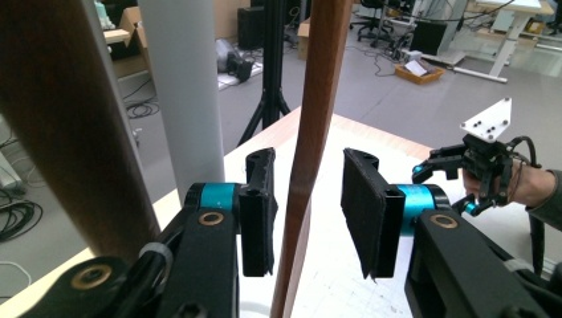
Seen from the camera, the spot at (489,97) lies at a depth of 8 ft.
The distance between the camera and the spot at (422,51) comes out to 11 ft.
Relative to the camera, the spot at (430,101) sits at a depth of 8 ft.
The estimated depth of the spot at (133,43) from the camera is 8 ft.
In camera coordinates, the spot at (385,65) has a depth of 10 ft.
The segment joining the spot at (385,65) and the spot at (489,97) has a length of 3 ft.
